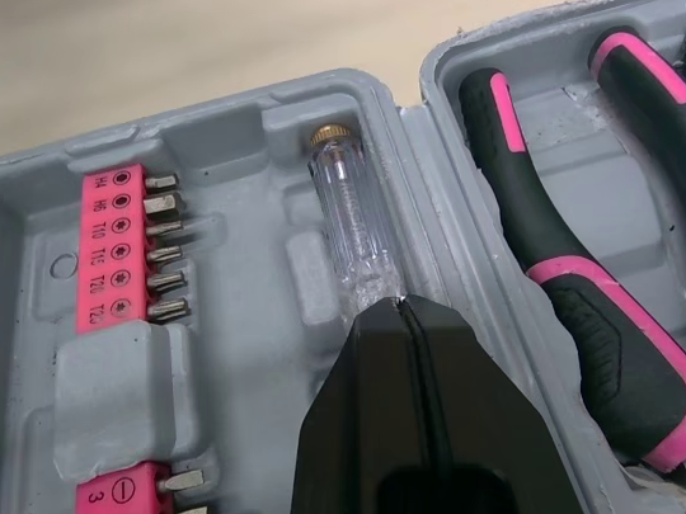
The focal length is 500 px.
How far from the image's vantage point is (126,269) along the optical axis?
119mm

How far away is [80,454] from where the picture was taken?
0.10 m

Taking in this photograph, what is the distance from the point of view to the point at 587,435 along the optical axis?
90 millimetres

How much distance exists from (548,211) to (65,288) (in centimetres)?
12.4

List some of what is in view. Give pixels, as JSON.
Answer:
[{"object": "clear screwdriver", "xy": [349, 241]}]

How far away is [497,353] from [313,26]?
0.440 feet

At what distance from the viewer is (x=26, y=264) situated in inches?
5.38

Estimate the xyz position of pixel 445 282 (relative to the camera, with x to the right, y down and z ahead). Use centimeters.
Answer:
(2.2, 0.5, 10.6)

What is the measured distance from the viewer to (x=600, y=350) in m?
0.10

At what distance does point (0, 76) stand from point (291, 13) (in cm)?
11.1

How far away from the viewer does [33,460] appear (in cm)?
11.2

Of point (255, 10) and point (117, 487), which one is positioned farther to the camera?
point (255, 10)

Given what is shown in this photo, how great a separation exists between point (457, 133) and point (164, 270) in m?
0.08

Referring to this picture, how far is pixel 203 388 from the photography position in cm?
11.0

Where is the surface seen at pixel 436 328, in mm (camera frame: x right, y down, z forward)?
(16, 12, 83)

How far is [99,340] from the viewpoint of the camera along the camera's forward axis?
0.358ft

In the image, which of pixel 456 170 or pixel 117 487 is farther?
pixel 456 170

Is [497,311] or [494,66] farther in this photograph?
[494,66]
